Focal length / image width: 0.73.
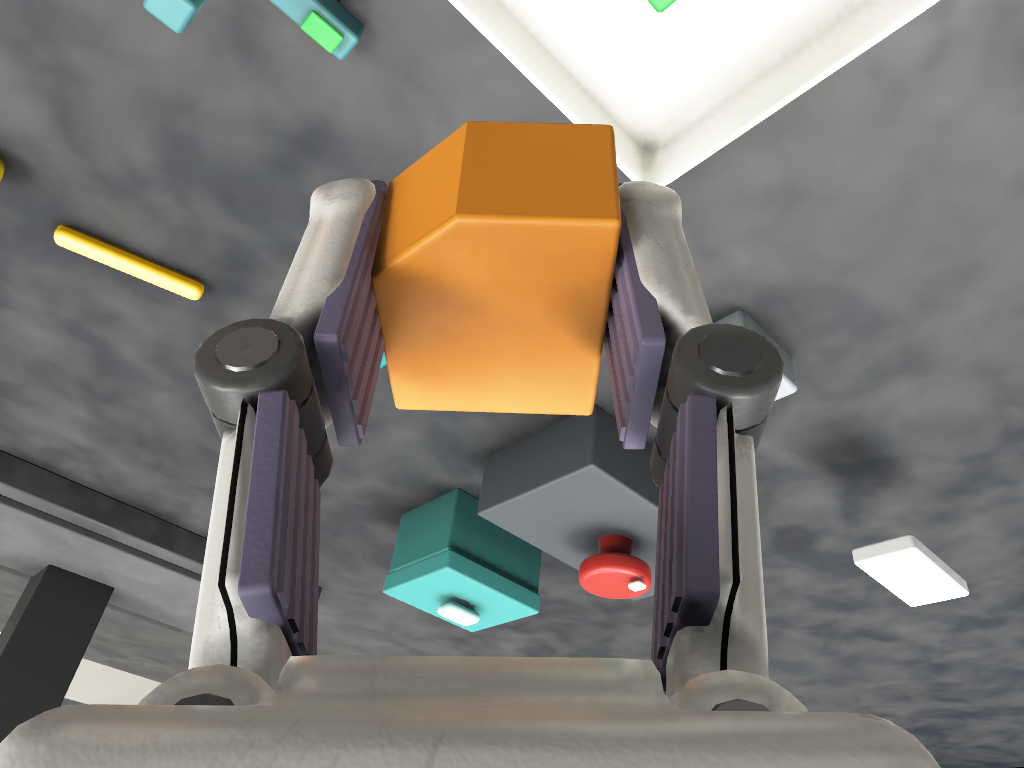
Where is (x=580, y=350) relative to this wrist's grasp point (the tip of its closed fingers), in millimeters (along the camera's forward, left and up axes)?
(0, -15, -12)

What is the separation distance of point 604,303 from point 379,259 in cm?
3.8

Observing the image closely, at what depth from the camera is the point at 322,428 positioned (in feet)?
0.371

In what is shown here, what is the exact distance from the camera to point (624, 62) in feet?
0.931

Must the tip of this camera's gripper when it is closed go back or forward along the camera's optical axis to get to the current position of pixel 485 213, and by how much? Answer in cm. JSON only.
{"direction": "back", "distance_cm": 2.2}

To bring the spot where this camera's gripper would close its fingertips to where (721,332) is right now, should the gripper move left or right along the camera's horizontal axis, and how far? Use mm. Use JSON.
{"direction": "right", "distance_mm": 32}

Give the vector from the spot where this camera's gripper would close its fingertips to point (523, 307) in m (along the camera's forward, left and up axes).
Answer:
(-0.008, -0.005, -0.006)

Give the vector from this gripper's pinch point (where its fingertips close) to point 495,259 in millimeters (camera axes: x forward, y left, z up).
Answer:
(-16, 0, 1)

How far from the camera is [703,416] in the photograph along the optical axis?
0.095 metres

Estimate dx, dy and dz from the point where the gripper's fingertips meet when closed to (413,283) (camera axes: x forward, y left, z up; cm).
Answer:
(-1.1, 1.3, -0.2)

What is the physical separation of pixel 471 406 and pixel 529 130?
0.176ft

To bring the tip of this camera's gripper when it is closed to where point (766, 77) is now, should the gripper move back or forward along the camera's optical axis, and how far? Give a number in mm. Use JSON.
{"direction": "forward", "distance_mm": 139}

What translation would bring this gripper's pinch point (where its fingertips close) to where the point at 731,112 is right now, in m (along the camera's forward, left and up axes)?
(0.145, -0.085, 0.082)

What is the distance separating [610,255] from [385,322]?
41 mm

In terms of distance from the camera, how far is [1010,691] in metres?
0.743

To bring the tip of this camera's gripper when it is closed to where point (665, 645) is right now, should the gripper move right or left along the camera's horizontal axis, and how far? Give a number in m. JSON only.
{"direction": "right", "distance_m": 0.021}

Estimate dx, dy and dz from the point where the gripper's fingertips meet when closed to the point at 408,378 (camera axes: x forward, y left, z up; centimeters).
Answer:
(0.9, 1.7, -1.7)

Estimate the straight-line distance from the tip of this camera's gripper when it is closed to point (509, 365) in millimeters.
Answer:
16

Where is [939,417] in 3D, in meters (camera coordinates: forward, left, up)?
(0.429, -0.244, -0.019)

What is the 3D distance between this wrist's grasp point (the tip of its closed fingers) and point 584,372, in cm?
2.4
